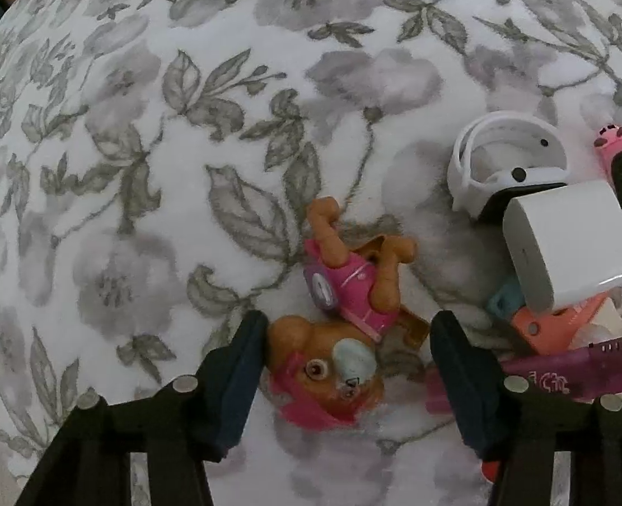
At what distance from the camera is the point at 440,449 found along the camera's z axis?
0.123 m

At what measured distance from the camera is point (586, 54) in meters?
0.140

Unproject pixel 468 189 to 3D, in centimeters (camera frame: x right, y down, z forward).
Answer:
(6.0, -2.4, 12.1)

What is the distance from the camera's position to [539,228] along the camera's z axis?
0.093 meters

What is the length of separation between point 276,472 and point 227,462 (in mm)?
23

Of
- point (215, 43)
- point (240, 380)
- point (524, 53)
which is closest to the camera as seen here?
point (240, 380)

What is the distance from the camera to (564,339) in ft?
0.340

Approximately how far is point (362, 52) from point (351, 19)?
29 mm

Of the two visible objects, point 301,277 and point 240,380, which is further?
point 301,277

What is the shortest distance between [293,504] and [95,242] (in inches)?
6.41

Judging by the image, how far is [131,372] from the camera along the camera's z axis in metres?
0.146

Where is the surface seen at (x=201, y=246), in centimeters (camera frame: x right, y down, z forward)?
(-5.0, -0.2, 15.2)

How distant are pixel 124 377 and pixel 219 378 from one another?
0.325 ft

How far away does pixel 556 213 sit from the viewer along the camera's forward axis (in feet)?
0.304

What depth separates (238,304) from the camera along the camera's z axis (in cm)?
14.5

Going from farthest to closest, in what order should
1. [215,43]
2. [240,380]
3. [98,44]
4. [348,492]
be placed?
1. [98,44]
2. [215,43]
3. [348,492]
4. [240,380]

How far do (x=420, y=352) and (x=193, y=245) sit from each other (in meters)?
0.109

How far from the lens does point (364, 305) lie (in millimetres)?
118

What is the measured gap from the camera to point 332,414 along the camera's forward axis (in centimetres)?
10.8

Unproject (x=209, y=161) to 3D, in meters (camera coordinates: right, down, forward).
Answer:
(-0.050, -0.044, 0.159)

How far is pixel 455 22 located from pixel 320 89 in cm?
9.5

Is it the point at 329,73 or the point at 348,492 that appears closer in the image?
the point at 348,492

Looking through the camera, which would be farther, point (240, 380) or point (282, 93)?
point (282, 93)
